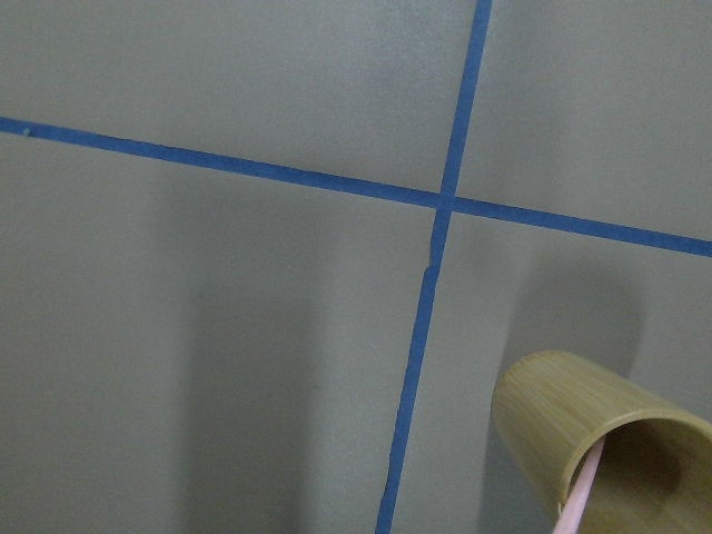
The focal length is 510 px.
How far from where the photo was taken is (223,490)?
1.146 feet

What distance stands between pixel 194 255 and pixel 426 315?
0.519ft

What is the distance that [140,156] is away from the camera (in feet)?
1.094

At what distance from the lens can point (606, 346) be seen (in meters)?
0.337

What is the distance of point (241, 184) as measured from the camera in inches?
13.15

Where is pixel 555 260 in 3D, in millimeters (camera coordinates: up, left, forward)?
(3, -130, 334)

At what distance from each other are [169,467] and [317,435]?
10.4cm

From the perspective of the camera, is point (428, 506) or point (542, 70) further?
point (428, 506)

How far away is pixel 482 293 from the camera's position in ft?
1.104

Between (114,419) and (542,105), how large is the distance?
35.1 centimetres

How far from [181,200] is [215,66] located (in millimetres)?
89

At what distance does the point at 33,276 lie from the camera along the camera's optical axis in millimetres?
341

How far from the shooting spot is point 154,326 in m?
0.342

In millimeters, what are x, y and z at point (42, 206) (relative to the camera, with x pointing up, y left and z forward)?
(39, 206, 337)

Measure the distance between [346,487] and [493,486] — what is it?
0.325 ft

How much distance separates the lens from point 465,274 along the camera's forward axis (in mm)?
336

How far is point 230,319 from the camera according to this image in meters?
0.341

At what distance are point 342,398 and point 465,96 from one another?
0.698 feet

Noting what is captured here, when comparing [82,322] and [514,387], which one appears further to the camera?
[82,322]

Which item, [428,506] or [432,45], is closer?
[432,45]

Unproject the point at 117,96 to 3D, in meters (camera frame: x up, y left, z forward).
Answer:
(0.109, 0.154, 0.331)
